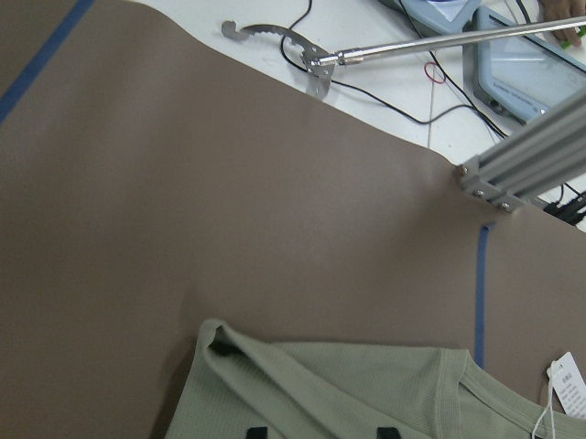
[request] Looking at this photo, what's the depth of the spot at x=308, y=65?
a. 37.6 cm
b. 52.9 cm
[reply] b. 52.9 cm
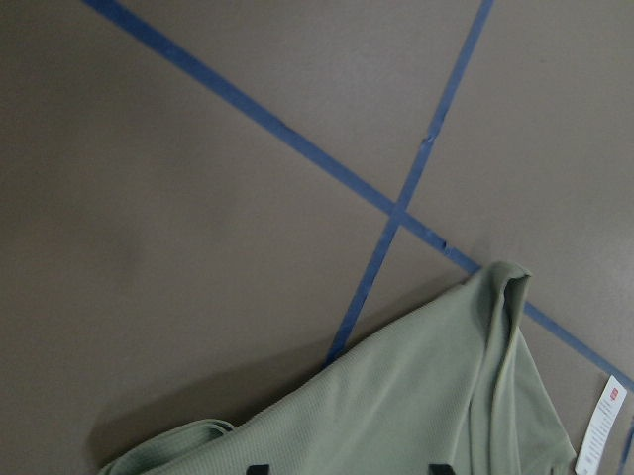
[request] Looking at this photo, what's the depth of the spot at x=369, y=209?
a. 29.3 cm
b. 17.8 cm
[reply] a. 29.3 cm
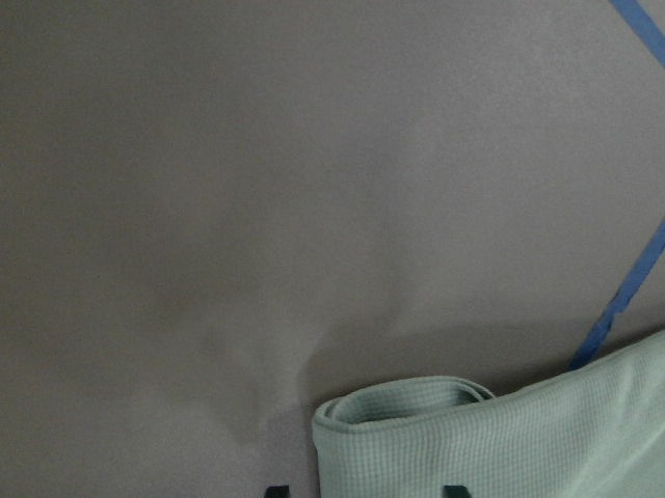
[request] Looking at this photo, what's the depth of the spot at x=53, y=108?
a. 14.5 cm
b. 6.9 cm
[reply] a. 14.5 cm
